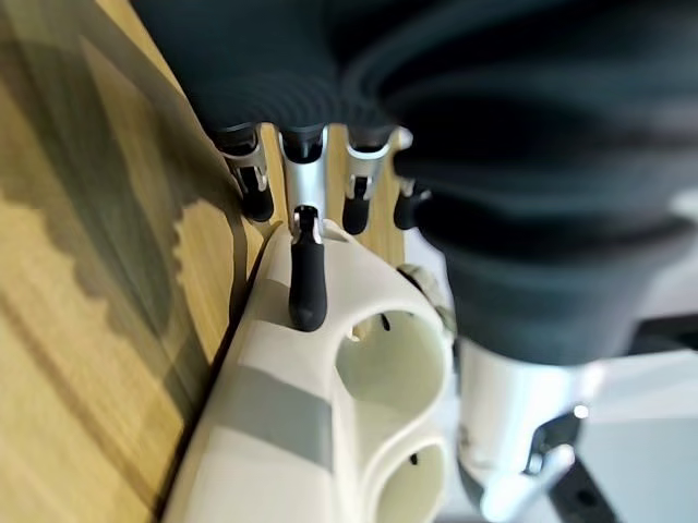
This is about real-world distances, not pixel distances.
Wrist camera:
Q1. distance from the spot at (175, 482) to the spot at (27, 246)?
A1. Around 8 centimetres

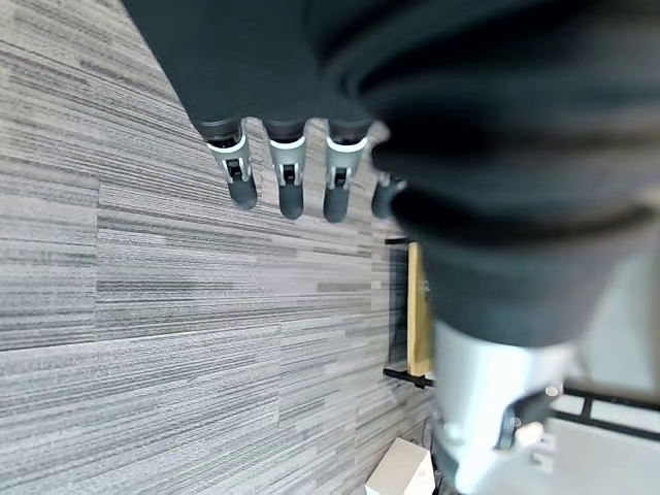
Q2. distance from the spot at (414, 342) to the spot at (263, 209)?
A2. Around 75 centimetres

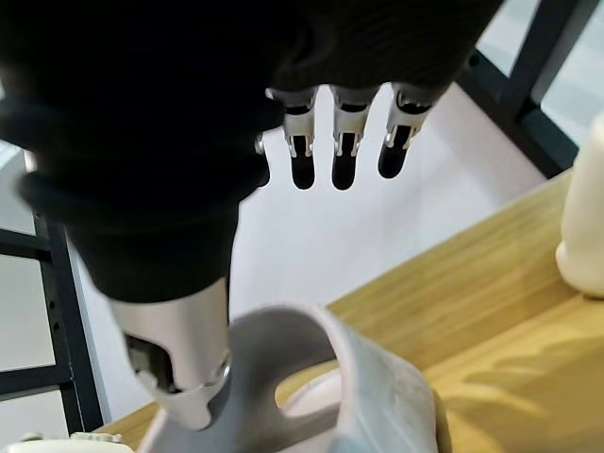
Q3. distance from the spot at (427, 277) to the spot at (408, 332)?
A3. Around 4 centimetres

